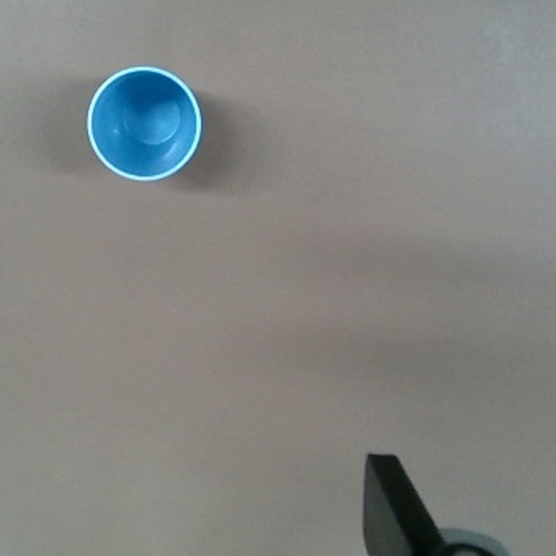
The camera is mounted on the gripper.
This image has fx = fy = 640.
<question>how much further does the gripper need to advance to be level with the light-blue cup
I need it in centimetres.</question>
<answer>39.1</answer>
<question>Which way in the onboard image, up or down, gets the tool pointing at the light-blue cup?</question>
<answer>up</answer>
